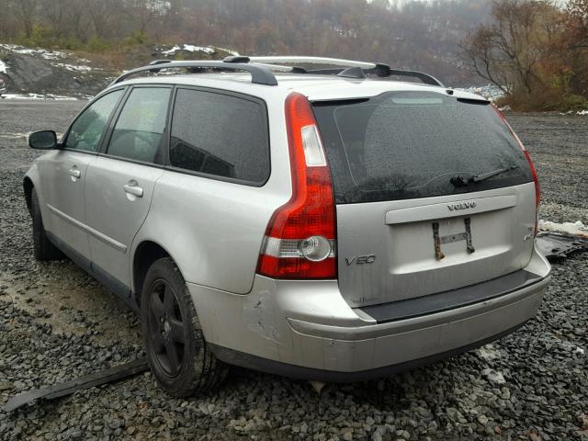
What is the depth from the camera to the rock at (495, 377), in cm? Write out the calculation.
Edges: (481, 373), (506, 381)
Actual span across the view ≈ 14.1 cm
Span in the image = √((506 - 481)² + (381 - 373)²) = 26 px
Focal length ≈ 520 px
Distance from the camera = focal length × actual span / span in the image = 520 × 14.1 / 26 = 282.0 cm
